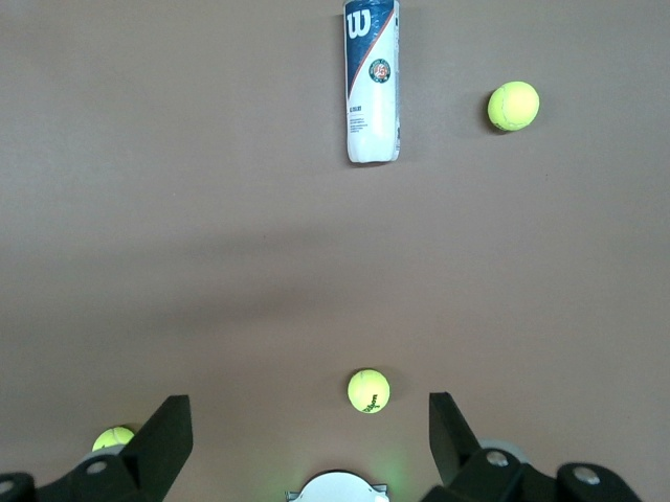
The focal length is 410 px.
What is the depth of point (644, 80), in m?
0.587
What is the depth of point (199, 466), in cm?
72.2
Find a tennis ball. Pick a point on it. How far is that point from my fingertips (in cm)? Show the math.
Where the fingertips would meet: at (310, 400), depth: about 16.4 cm
Tennis ball: at (515, 99), depth: about 54.5 cm
Ahead = object depth - fingertip depth = 54.5 - 16.4 = 38.1 cm
Right of the fingertips: about 25.2 cm
Down from the fingertips: about -26.7 cm
Straight-line distance = sqrt(ahead^2 + right^2 + down^2) = sqrt(38.1^2 + 25.2^2 + (-26.7)^2) = 52.9 cm
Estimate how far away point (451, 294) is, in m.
0.656
